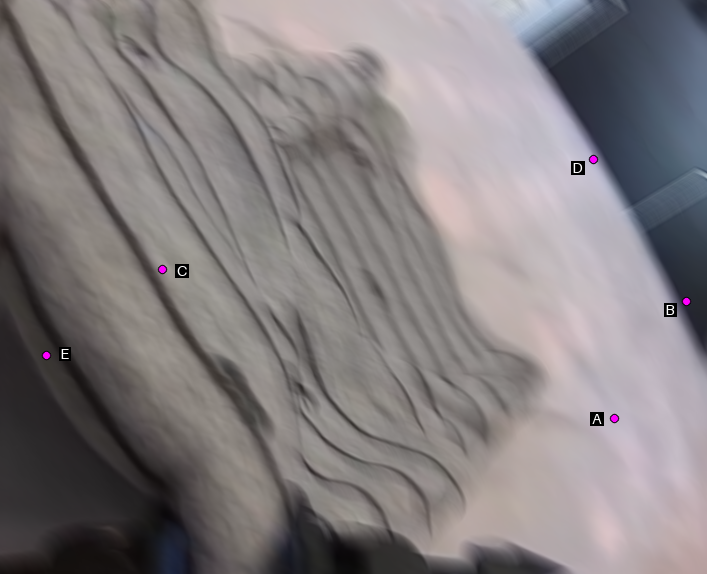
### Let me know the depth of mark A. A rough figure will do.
About 0.70 metres from the camera.

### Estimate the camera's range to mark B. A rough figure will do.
2.28 metres.

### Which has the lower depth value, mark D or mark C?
The closer one is mark C.

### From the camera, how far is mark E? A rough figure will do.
Roughly 0.12 metres from the viewpoint.

